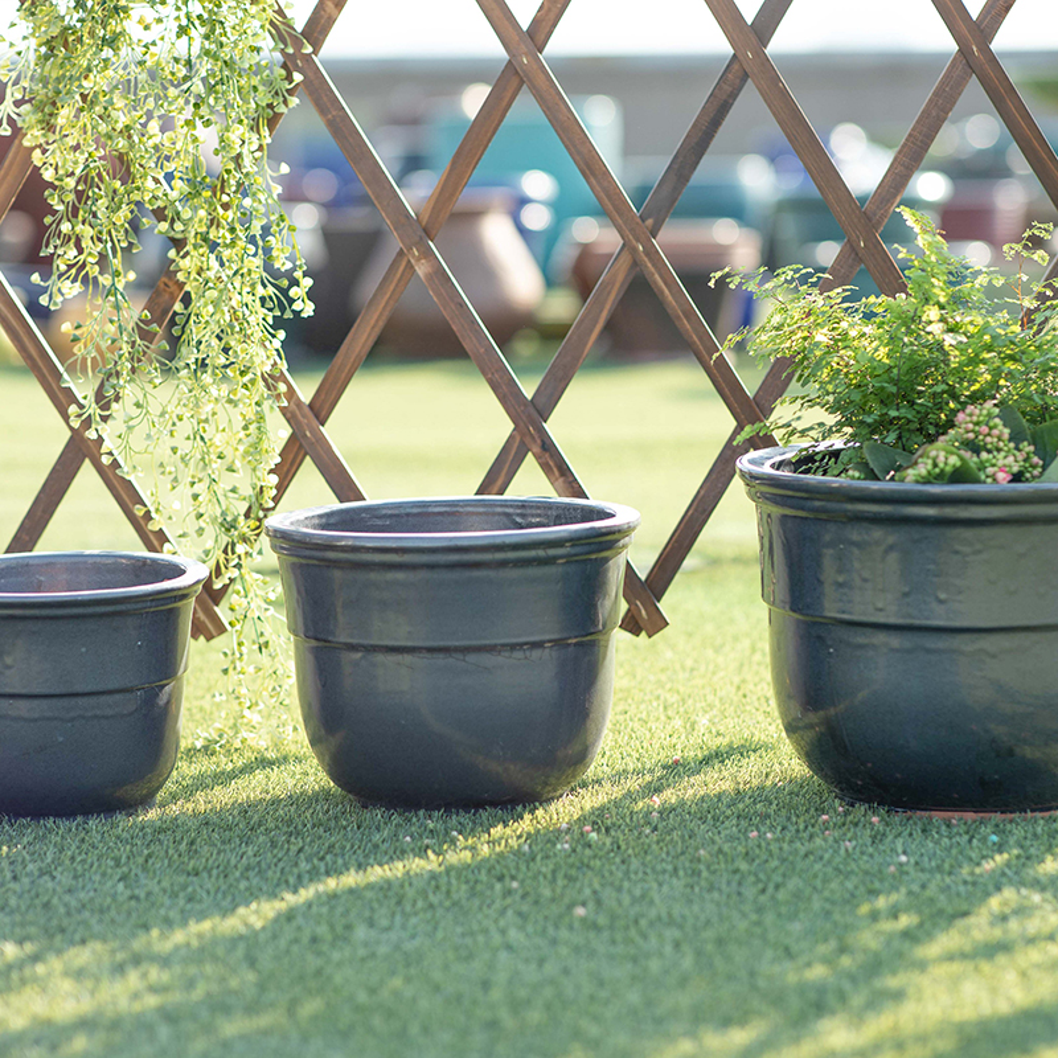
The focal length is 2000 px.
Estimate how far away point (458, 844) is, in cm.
187.8
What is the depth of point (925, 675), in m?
1.862
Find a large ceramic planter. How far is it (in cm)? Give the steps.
Location: (454, 643)
Opposite edges: (295, 648), (612, 638)
Apparent size = √((612 − 295)² + (648 − 638)²) = 317 px
Real size ≈ 30.6 cm
Distance = focal length × real size ÷ apparent size = 2000 × 30.6 ÷ 317 = 193.1 cm
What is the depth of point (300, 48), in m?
2.184
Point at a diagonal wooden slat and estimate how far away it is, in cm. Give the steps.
Location: (450, 302)
Opposite edges: (291, 27), (656, 630)
Apparent size = √((656 − 291)² + (630 − 27)²) = 705 px
Real size ≈ 78.2 cm
Distance = focal length × real size ÷ apparent size = 2000 × 78.2 ÷ 705 = 221.8 cm
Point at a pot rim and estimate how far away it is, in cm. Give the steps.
Location: (450, 538)
Opposite edges: (265, 530), (638, 520)
Apparent size = √((638 − 265)² + (530 − 520)²) = 373 px
Real size ≈ 35.5 cm
Distance = focal length × real size ÷ apparent size = 2000 × 35.5 ÷ 373 = 190.3 cm
